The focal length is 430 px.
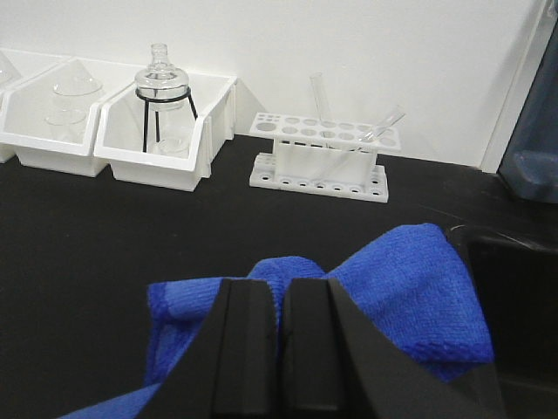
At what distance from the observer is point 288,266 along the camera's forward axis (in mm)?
148

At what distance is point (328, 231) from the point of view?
1.990 ft

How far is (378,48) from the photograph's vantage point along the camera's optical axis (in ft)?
2.291

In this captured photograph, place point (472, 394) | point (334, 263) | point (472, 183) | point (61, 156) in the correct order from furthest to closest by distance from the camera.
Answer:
point (472, 183), point (61, 156), point (334, 263), point (472, 394)

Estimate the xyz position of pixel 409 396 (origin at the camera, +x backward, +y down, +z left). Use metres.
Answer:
(-0.067, 0.031, -0.020)

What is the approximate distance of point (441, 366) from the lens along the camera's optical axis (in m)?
0.141

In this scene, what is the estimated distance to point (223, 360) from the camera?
0.263ft

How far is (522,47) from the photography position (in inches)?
26.09

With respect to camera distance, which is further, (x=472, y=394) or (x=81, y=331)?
(x=81, y=331)

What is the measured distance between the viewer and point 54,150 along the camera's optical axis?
63.8 centimetres

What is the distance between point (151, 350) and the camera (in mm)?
151

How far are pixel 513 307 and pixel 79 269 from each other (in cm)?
61.8

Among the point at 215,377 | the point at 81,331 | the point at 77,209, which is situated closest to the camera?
the point at 215,377

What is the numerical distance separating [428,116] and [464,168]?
4.58 inches

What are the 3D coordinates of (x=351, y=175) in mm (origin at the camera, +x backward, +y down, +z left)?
(-684, -31, -115)

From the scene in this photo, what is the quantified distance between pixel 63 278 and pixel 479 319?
493 mm

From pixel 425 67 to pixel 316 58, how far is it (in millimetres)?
176

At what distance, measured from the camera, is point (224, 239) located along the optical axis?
58.0cm

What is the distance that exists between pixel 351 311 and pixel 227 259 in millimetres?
462

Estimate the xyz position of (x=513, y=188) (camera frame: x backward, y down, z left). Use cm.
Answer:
(-69.7, -1.0, -37.6)

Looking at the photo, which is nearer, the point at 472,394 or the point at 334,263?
the point at 472,394

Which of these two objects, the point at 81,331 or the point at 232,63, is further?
the point at 232,63

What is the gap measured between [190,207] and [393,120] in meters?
0.318
